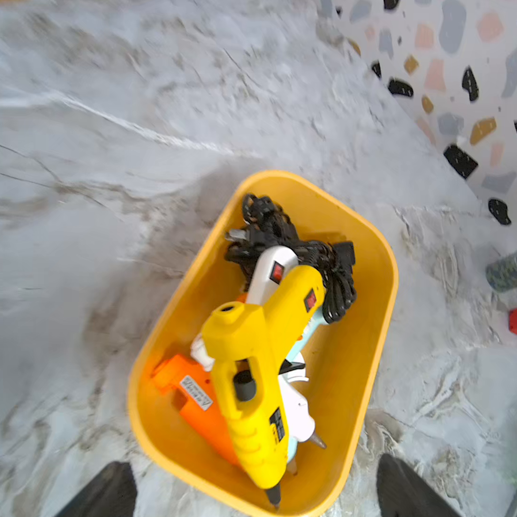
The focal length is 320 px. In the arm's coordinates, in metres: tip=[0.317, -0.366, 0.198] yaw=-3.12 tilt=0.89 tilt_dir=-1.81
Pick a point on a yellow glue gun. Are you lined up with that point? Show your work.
Yellow glue gun: pixel (250, 335)
Where the gripper would land if lowered vertically: (193, 449)
Offset right in the image ≈ 0.014 m
Offset up in the image ≈ 0.055 m
Image right, in the arm's axes = (cos(yaw), sin(yaw)) = (cos(-3.12), sin(-3.12)) = (-1.000, -0.022)
Image up, in the arm's axes = (-sin(yaw), cos(yaw)) = (0.022, -1.000)
Move = offset right × image right + offset up × image up = 0.014 × (-1.000, -0.022) + 0.055 × (0.022, -1.000) = (-0.013, -0.055) m
Target = tip + move = (0.317, -0.366) + (-0.013, -0.055) = (0.304, -0.421) m
Distance to move = √((-0.013)² + (-0.055)²) = 0.057 m
Lined up (within 0.02 m)? 0.057 ≥ 0.02, so no
